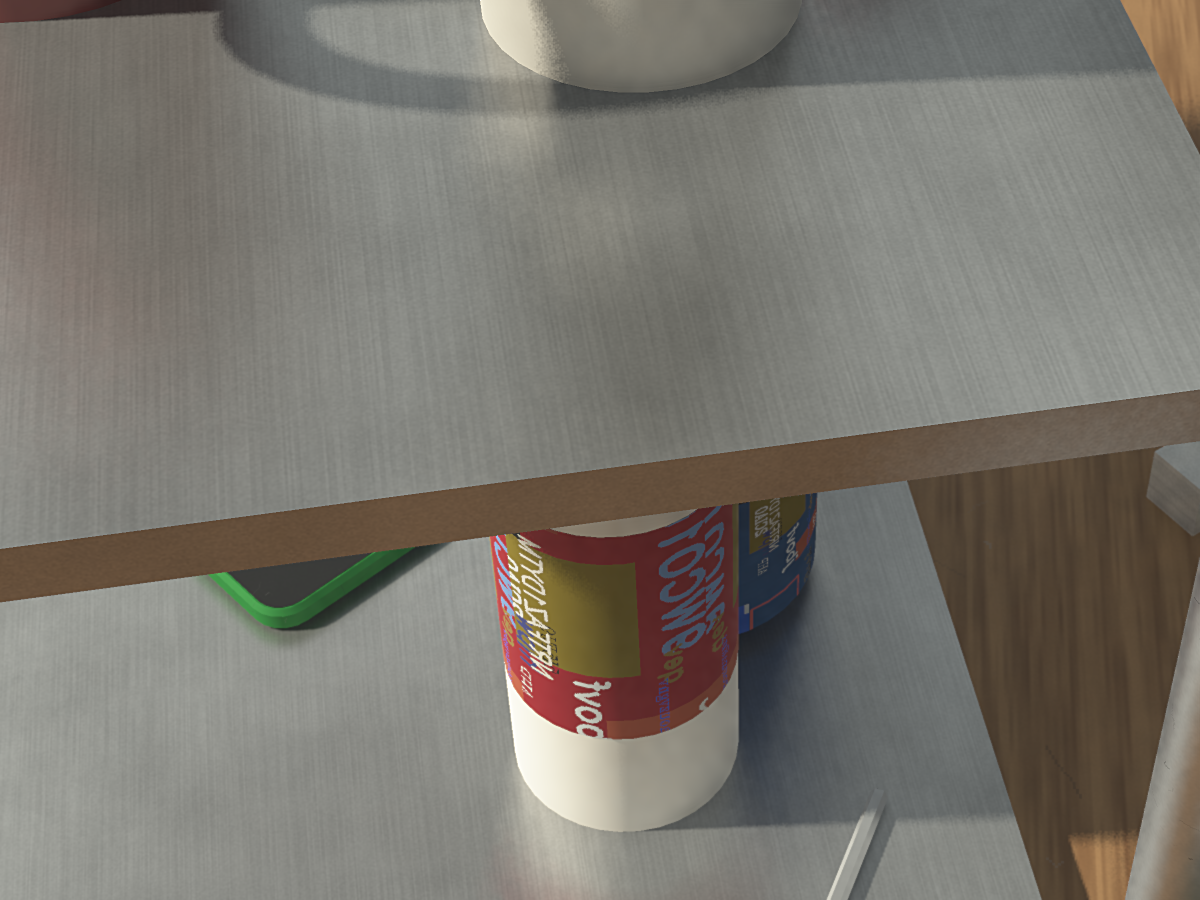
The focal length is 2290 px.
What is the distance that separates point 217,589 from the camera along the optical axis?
0.658 meters

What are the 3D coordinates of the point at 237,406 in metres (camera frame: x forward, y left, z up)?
(0.355, 0.056, 0.007)

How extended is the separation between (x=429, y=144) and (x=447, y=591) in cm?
27.2

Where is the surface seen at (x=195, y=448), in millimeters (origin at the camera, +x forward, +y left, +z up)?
(350, 62, 0)

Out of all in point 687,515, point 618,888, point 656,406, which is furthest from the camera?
point 618,888

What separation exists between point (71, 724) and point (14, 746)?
16 mm

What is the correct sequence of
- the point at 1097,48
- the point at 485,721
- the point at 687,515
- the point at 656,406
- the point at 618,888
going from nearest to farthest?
the point at 656,406 < the point at 1097,48 < the point at 687,515 < the point at 618,888 < the point at 485,721

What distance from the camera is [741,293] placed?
36.8cm

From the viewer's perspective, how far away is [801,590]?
648 millimetres

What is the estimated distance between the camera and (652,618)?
1.750 feet

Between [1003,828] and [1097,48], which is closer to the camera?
[1097,48]

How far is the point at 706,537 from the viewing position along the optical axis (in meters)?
0.525

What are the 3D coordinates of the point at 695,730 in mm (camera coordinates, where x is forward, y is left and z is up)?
(573, -24, -70)

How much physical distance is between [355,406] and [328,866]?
0.868 feet

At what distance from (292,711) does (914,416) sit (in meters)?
0.318

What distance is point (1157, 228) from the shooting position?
375 millimetres

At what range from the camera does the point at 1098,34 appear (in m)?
0.412

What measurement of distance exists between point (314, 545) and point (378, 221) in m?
0.066

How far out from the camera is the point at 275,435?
351 millimetres

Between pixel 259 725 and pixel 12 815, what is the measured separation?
0.225 ft

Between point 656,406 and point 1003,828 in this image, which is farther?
point 1003,828

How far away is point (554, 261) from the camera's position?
1.232 feet
